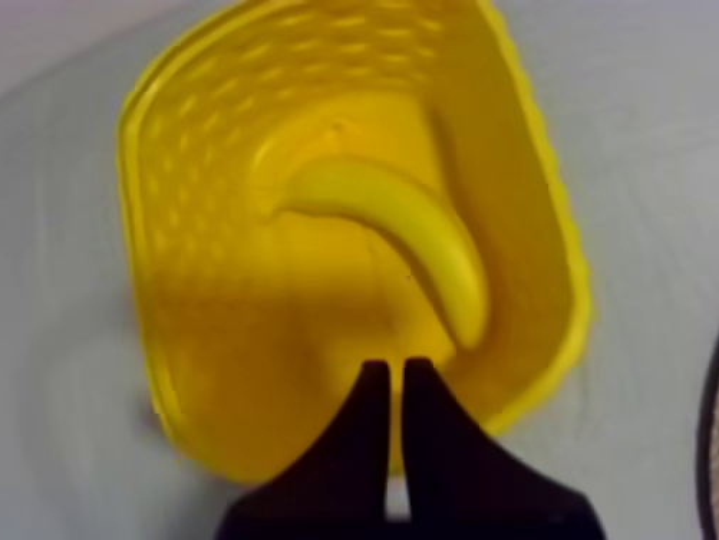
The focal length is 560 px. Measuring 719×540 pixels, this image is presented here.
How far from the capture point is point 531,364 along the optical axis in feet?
0.701

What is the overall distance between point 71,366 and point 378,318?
9.12 inches

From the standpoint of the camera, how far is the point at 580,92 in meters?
0.331

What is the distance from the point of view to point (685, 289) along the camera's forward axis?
29.6cm

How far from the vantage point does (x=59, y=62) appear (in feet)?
1.366

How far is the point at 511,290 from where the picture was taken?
0.895 ft

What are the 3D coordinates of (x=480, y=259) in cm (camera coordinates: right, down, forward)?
(6.7, -0.6, 30.6)

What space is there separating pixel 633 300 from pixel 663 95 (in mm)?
142

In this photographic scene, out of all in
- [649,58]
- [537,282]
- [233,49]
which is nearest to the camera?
[537,282]

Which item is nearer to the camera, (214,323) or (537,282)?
(537,282)

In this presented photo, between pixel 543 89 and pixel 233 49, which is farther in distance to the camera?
pixel 543 89

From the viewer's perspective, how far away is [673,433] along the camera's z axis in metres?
0.282

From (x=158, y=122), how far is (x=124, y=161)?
28mm

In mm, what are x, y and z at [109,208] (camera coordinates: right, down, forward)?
(-184, -45, 378)

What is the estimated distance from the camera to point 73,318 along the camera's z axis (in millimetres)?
370

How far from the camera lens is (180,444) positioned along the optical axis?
8.77 inches

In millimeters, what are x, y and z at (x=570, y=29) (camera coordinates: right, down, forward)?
(144, -167, 339)

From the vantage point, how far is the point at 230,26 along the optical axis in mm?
249

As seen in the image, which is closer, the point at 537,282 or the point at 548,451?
the point at 537,282

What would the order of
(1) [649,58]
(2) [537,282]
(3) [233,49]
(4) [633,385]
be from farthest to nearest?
(1) [649,58] → (4) [633,385] → (3) [233,49] → (2) [537,282]

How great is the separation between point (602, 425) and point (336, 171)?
0.219 m

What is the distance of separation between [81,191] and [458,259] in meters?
0.287

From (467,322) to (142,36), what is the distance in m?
0.335
